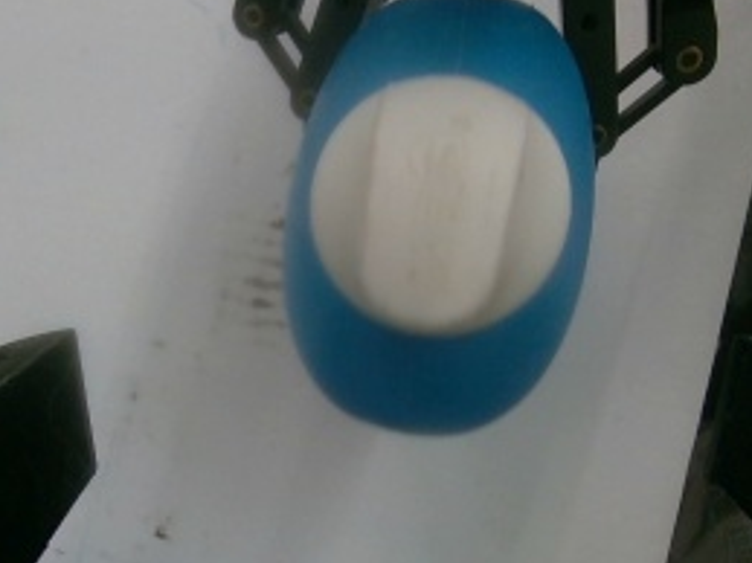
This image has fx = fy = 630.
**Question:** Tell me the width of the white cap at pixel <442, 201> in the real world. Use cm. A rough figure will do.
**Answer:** about 3 centimetres

